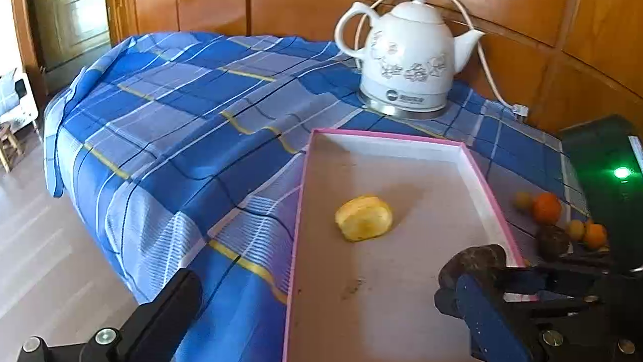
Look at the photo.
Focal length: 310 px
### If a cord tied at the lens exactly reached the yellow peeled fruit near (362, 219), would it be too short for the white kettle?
yes

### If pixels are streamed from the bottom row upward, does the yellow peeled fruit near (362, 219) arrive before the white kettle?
yes

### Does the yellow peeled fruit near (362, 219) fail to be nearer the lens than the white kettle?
no

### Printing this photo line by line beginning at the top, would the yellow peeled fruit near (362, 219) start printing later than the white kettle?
yes

